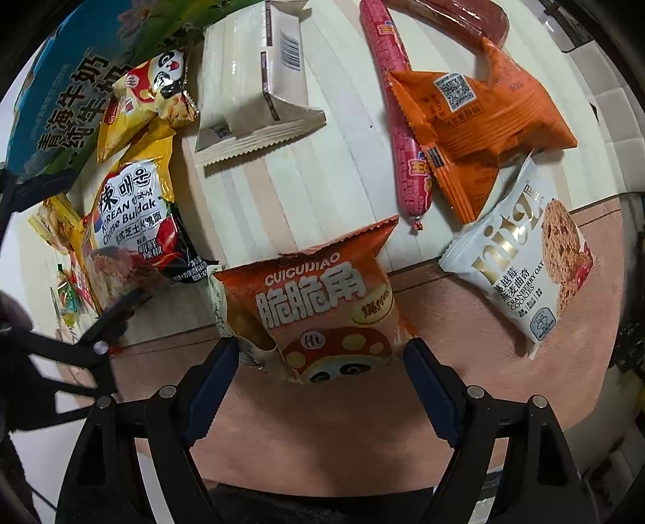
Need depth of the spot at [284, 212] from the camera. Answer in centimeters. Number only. 25.5
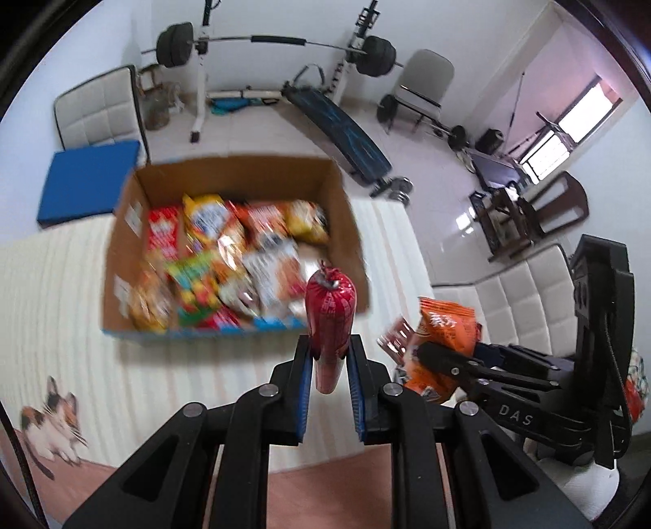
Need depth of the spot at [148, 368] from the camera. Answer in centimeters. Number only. 28.6
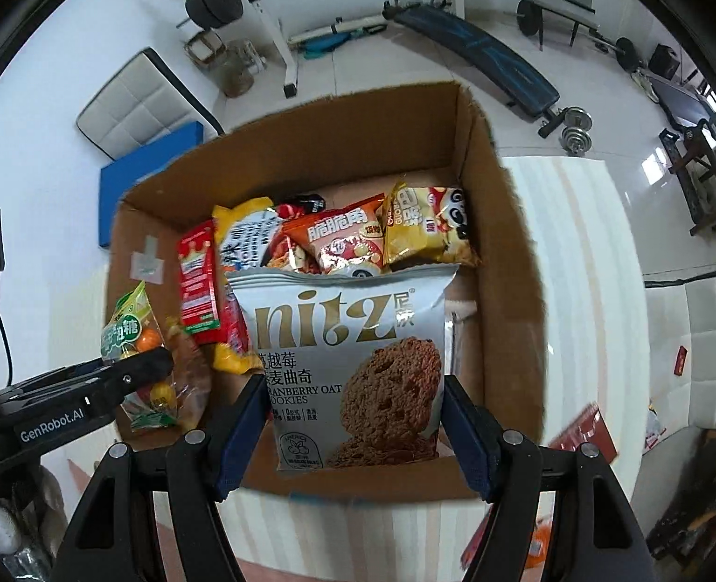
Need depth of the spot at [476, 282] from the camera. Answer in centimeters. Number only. 23.3
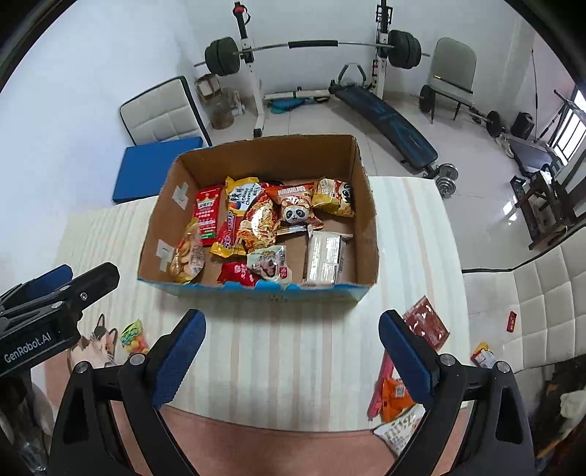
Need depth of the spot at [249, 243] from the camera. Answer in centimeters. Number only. 37.7
